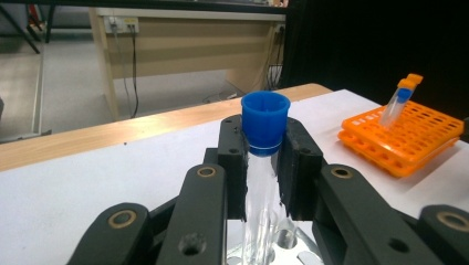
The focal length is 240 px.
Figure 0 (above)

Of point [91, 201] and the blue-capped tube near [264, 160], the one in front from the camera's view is the blue-capped tube near [264, 160].
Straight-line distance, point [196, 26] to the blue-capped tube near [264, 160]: one hundred fifty-nine centimetres.
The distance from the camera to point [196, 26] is one hundred fifty-one centimetres.
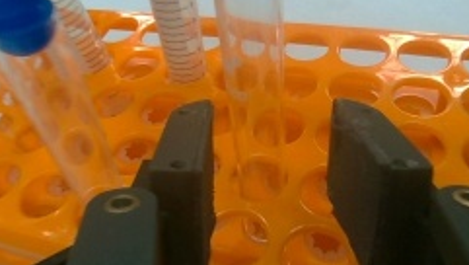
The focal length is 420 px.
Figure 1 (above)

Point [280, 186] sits thirteen centimetres from the camera.
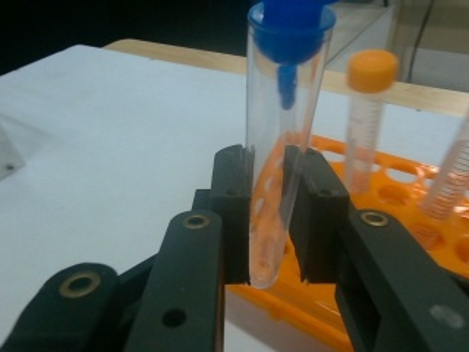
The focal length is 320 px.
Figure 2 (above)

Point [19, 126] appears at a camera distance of thirty-nine centimetres.
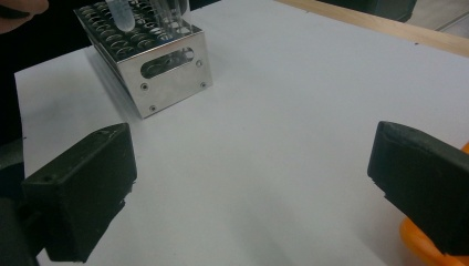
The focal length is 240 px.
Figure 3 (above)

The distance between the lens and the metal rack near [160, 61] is twenty-seven centimetres.
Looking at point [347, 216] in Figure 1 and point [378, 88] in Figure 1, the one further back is point [378, 88] in Figure 1.
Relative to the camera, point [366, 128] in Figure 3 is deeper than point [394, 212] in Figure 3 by six centimetres.
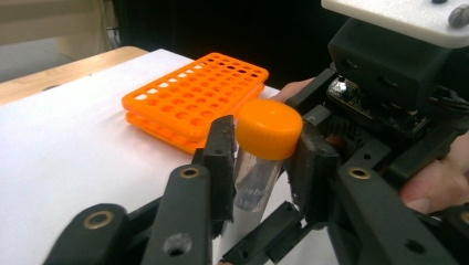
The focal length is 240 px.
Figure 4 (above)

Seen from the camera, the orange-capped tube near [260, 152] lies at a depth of eight centimetres.
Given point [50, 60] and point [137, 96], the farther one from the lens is point [50, 60].
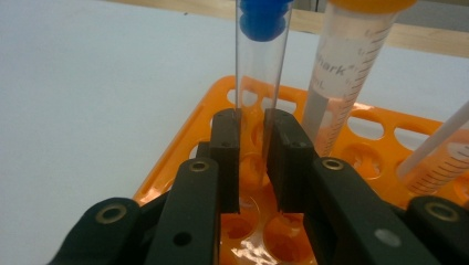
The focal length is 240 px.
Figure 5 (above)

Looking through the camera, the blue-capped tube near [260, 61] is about seven centimetres away.
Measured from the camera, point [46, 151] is eighteen centimetres away.
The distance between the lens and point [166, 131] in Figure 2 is thirty-five centimetres.
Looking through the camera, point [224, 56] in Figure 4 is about forty-six centimetres away.
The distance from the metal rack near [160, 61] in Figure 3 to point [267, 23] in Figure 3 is twenty-five centimetres.
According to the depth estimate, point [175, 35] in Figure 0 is one hundred forty-eight centimetres from the camera.
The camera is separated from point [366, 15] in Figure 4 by ten centimetres.
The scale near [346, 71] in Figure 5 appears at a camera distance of seven centimetres.
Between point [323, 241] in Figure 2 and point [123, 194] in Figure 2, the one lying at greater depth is point [123, 194] in Figure 2.
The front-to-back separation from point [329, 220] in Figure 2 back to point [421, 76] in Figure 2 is one hundred thirty-three centimetres.
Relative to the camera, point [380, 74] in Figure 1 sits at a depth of sixteen centimetres.
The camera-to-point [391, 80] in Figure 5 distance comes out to twenty-two centimetres.
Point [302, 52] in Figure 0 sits one hundred forty-eight centimetres from the camera.
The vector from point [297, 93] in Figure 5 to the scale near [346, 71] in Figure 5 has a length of seven centimetres.
